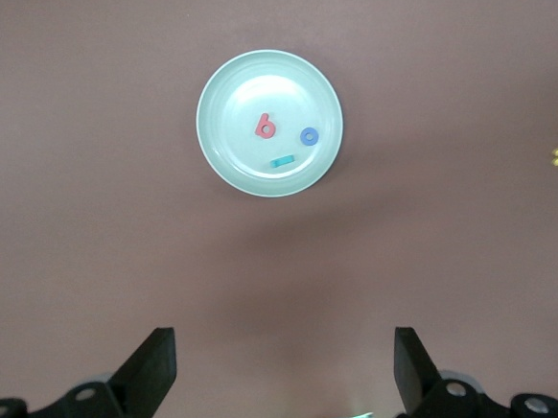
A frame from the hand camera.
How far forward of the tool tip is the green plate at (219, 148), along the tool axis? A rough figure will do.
0.36 m.

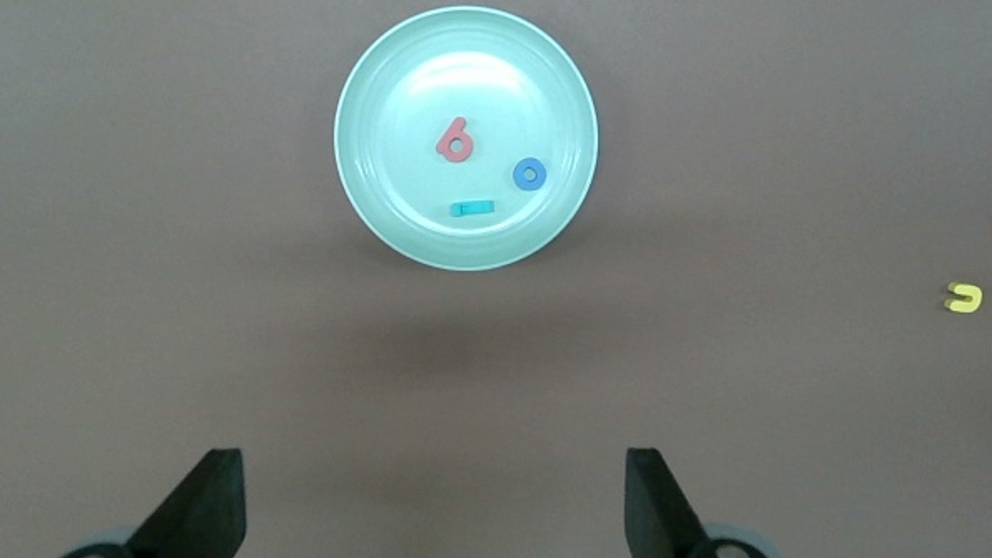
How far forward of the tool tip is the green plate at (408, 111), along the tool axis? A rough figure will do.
0.34 m.

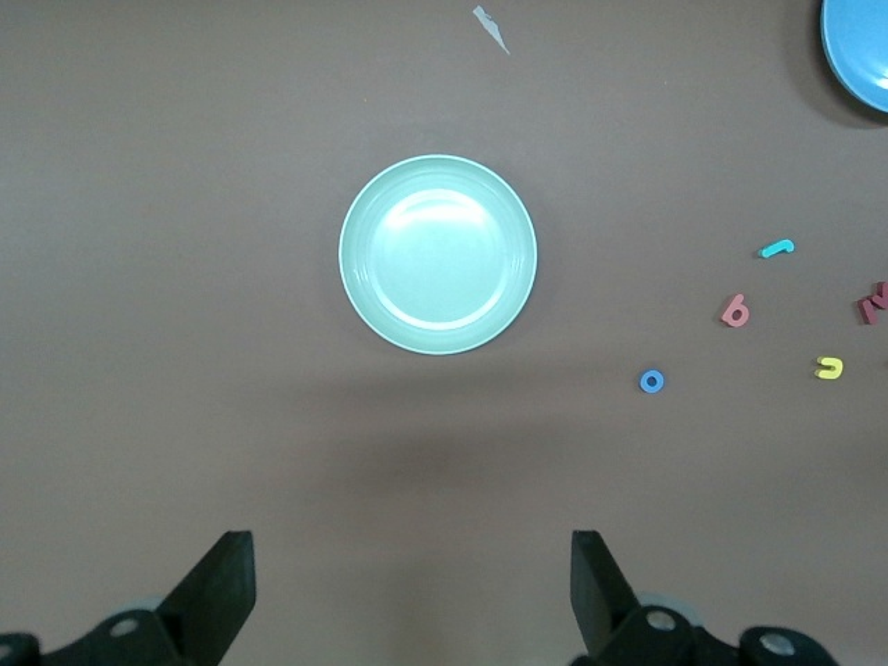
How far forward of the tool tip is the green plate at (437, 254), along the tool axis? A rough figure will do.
0.40 m.

